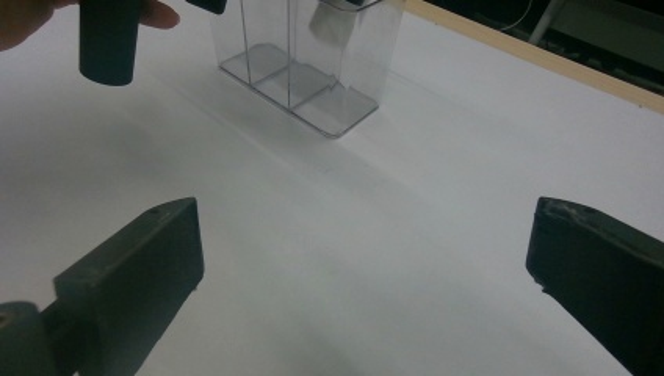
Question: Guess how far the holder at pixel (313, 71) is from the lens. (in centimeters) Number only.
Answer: 20.4

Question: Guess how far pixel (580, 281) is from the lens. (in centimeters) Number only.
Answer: 7.3

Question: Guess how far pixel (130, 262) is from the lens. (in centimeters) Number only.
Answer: 6.1

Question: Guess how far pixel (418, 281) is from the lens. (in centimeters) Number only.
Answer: 17.2

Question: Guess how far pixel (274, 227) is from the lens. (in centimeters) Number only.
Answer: 18.3

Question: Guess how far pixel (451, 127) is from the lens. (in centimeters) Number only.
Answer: 25.2

